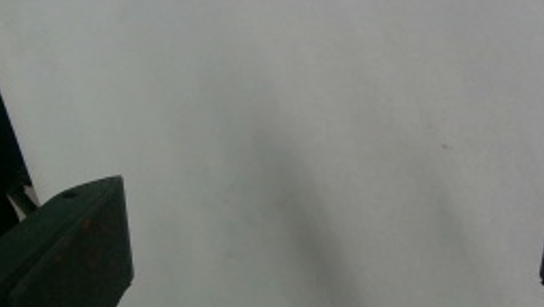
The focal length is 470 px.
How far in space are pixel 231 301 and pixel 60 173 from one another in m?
0.080

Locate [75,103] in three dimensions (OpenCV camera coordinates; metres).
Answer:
(-0.073, -0.019, 0.178)

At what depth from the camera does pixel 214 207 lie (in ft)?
0.540

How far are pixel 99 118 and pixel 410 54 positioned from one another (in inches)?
4.51

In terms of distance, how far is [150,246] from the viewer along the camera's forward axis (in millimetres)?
168

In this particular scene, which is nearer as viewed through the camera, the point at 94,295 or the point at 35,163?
the point at 94,295

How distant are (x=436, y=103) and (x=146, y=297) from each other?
12.2cm

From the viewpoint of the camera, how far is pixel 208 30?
17.0 centimetres

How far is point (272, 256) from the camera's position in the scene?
15.9 centimetres

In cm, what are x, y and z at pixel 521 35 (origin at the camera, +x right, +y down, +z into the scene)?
(8.2, -3.9, 14.9)

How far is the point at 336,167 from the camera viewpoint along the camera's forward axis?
0.157 meters

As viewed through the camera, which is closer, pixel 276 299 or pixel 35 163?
pixel 276 299

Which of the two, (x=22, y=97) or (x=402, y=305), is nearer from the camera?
(x=402, y=305)

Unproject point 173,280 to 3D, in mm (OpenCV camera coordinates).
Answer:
(-35, 45, 165)

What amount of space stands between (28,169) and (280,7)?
0.113m

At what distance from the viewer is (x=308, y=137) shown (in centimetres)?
16.0

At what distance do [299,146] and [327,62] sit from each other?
3.0 centimetres

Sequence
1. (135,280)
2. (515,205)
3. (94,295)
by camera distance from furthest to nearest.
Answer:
(135,280), (515,205), (94,295)

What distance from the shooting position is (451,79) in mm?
153

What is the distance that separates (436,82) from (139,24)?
10.9 cm

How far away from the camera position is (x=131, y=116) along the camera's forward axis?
0.173m

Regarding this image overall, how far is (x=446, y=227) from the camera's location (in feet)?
0.490

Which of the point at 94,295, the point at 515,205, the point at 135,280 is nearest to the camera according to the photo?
the point at 94,295
